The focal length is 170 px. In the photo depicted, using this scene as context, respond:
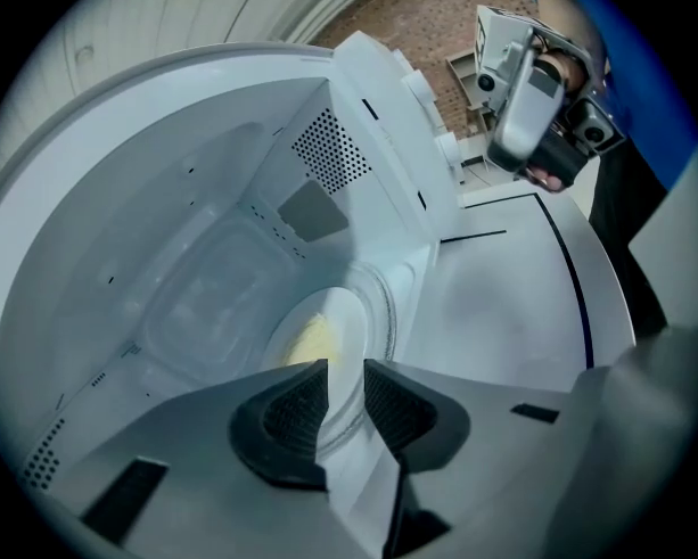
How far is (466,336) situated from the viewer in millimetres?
131

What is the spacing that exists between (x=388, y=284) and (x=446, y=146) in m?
0.16

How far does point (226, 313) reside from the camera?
0.23m

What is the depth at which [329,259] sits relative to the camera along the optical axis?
26.3 centimetres

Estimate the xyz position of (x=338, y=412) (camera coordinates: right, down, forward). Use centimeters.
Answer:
(-0.7, 9.1, 10.0)

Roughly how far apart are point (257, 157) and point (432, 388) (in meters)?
0.24

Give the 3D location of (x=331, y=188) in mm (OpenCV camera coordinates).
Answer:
(-17, -92, 161)

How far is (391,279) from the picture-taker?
162 mm

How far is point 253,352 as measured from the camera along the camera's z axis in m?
0.24

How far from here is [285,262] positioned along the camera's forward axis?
12.55 inches

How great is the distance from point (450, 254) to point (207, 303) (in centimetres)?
35.1

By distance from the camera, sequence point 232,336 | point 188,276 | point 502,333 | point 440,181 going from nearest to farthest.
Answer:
point 502,333, point 440,181, point 188,276, point 232,336

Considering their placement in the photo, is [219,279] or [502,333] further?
[219,279]

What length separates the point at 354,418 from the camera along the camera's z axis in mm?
97

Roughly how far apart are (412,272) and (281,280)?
242 millimetres

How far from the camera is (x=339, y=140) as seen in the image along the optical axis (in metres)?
0.12

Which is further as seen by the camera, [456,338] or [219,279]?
[219,279]
